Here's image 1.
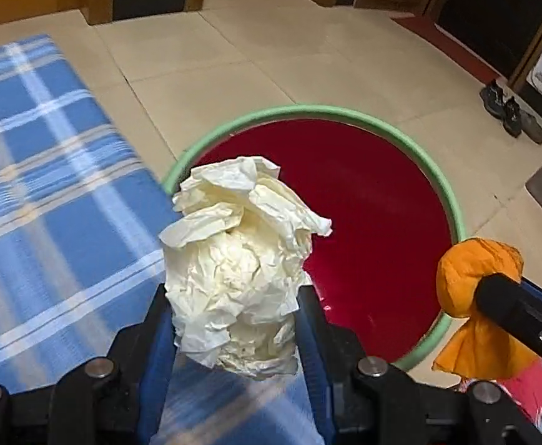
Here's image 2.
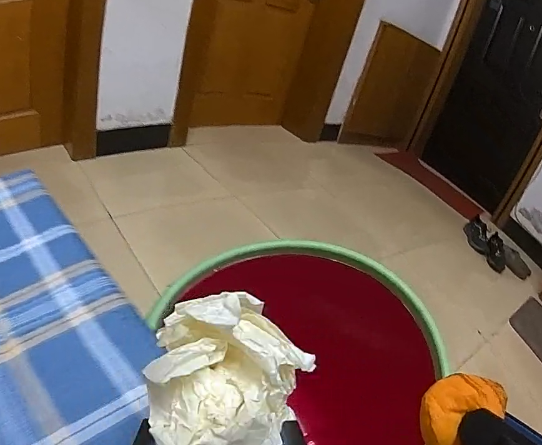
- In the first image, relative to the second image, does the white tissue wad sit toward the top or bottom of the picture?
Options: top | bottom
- top
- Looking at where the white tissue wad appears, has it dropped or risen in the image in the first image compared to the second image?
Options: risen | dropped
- risen
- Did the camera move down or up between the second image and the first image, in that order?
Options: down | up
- down
